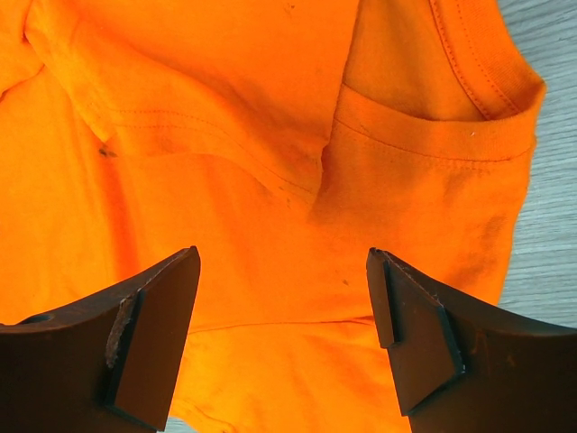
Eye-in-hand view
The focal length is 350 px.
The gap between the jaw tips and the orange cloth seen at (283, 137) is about 6.1 cm.
